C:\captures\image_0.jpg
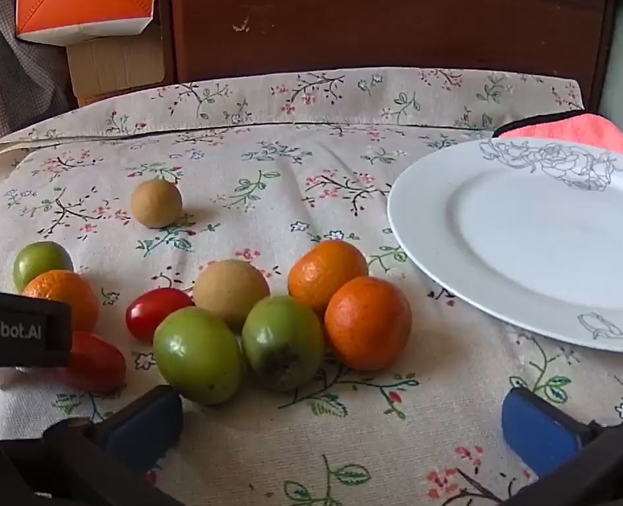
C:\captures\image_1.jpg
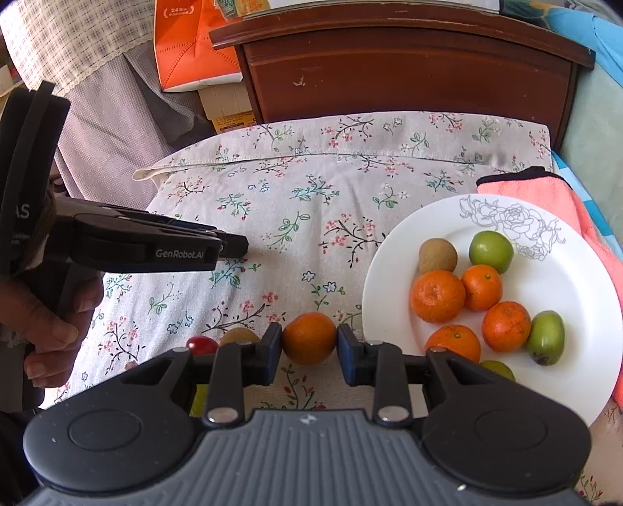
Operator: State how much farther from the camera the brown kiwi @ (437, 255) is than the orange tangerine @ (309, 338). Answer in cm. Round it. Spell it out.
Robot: five centimetres
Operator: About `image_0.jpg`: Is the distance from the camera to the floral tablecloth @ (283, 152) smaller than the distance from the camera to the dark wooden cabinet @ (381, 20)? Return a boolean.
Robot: true
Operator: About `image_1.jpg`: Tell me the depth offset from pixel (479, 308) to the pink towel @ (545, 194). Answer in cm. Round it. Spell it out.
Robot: four centimetres
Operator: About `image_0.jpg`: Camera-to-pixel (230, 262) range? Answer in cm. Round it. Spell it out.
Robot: eighteen centimetres
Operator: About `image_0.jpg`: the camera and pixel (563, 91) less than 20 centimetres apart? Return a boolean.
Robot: false
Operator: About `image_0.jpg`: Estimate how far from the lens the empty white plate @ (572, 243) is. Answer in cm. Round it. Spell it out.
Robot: twenty-two centimetres
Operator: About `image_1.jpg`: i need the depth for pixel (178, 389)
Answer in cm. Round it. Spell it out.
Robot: seven centimetres
